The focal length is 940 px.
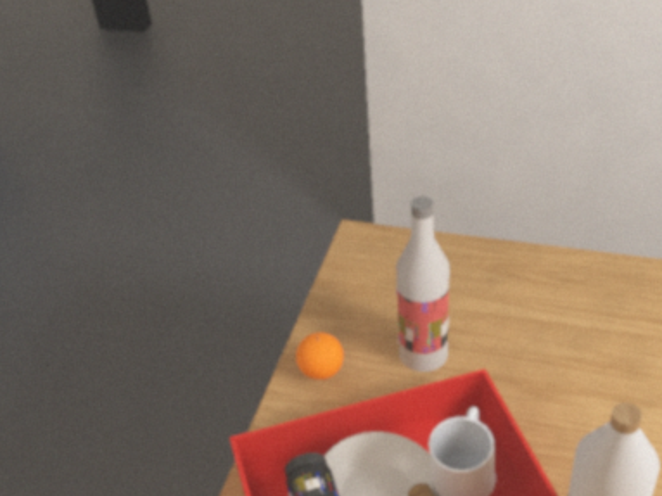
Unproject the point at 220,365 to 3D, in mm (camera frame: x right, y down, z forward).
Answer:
(-292, 310, 2463)

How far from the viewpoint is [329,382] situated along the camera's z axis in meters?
1.459

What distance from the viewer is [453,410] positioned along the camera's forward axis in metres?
1.391

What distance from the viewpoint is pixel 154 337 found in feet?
8.398

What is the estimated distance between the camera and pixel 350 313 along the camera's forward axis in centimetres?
157.3

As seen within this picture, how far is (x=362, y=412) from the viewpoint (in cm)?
133.3

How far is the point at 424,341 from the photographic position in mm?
1419

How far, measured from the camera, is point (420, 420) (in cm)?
138.4

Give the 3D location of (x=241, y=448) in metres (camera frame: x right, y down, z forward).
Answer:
(-0.126, 0.282, 1.308)

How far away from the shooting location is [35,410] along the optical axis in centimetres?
238.8

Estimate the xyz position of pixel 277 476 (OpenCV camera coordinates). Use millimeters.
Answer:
(-76, 326, 1327)

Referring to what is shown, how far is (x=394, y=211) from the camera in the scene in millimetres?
2664
